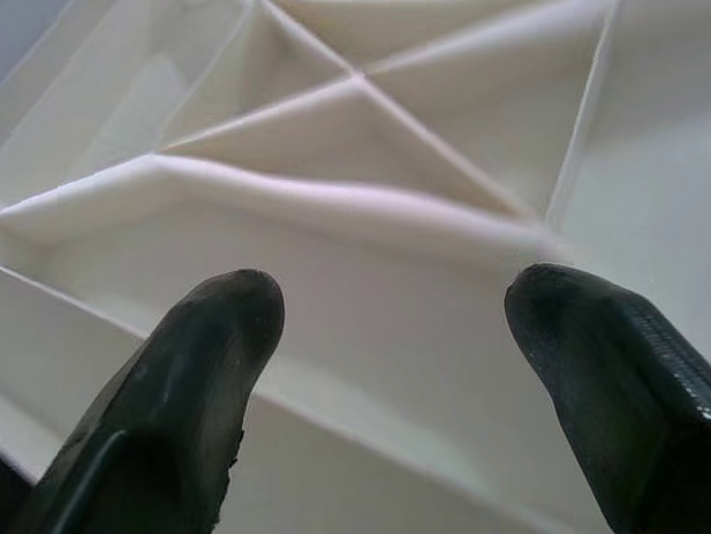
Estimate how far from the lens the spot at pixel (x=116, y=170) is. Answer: 208 mm.
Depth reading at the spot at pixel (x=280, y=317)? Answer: 100 mm.
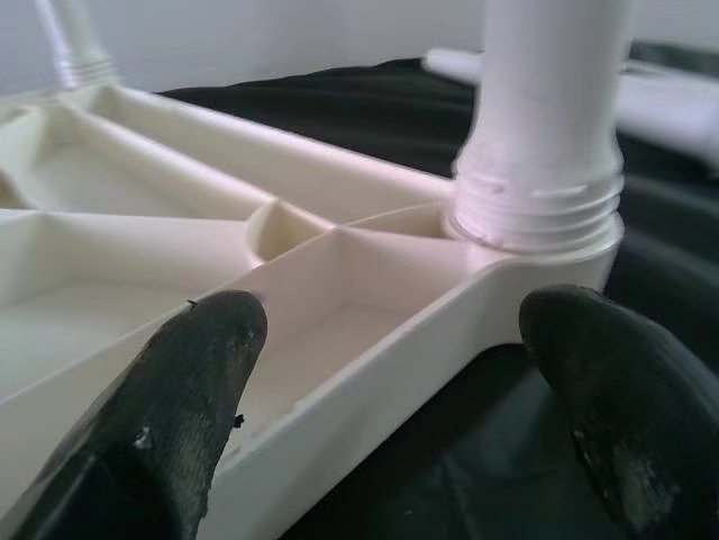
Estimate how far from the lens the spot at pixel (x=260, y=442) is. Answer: 92 mm.
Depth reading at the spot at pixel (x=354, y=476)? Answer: 133 mm.
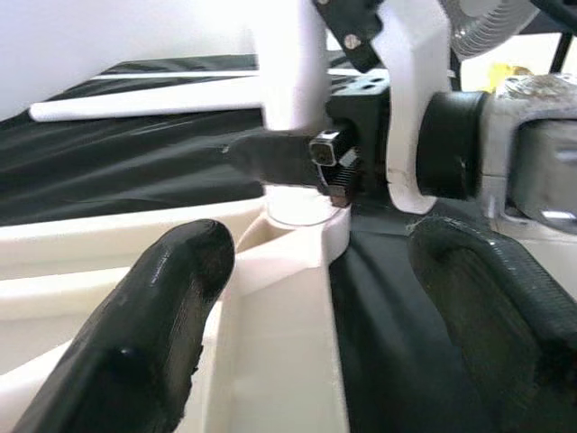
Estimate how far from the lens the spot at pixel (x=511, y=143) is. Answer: 129 mm.
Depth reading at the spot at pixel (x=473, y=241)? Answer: 74 mm.
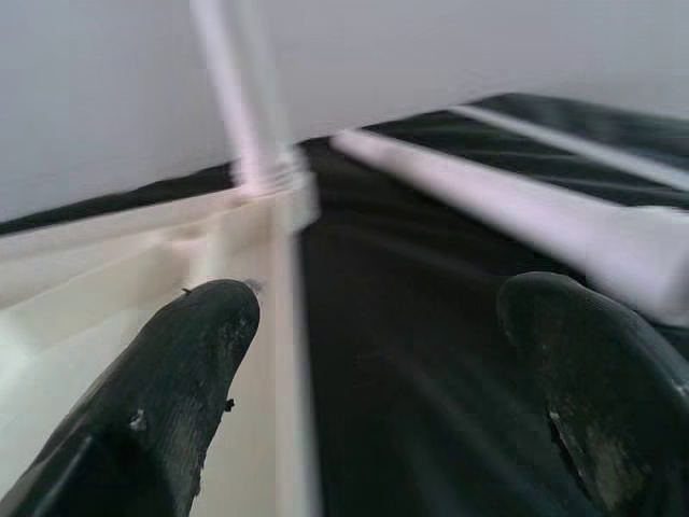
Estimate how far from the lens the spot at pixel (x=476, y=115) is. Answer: 548 mm.
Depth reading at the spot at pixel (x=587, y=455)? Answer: 71 mm.
